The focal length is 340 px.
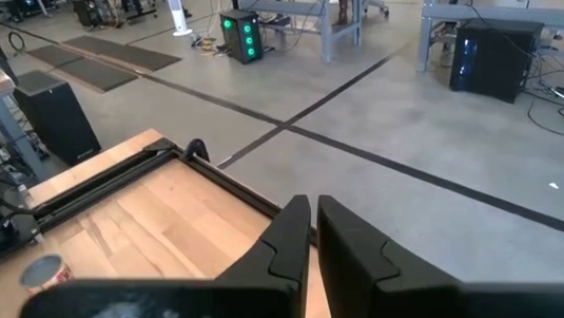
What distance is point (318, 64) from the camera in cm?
361.4

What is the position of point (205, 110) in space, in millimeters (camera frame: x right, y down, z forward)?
(-691, -436, 3023)

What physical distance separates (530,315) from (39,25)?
8.465 metres

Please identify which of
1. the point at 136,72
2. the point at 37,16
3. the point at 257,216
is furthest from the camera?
the point at 37,16

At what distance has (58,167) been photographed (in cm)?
247.9

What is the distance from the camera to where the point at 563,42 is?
2775 mm

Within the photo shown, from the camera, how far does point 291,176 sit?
210.6cm

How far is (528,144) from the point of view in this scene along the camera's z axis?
6.971ft

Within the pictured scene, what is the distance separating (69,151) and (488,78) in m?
3.221

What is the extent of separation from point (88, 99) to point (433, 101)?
338.1 cm

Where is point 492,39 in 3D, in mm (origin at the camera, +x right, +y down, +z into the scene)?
(1538, -870, 2470)

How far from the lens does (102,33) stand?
5.863 metres

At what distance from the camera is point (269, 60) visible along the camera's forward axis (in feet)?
12.771

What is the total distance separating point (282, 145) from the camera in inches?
95.10

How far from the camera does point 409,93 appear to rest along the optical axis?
9.356ft

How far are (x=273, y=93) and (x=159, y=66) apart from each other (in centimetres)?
183.6

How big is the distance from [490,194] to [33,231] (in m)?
1.978

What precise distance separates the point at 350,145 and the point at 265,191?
2.318 feet

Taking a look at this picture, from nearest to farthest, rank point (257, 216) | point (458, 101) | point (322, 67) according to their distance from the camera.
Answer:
1. point (257, 216)
2. point (458, 101)
3. point (322, 67)

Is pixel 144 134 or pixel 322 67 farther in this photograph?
pixel 322 67

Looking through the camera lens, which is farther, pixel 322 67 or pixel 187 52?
pixel 187 52

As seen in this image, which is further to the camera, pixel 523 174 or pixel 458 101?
pixel 458 101

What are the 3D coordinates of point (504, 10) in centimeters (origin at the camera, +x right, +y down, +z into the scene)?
(169.0, -113.0, 256.9)
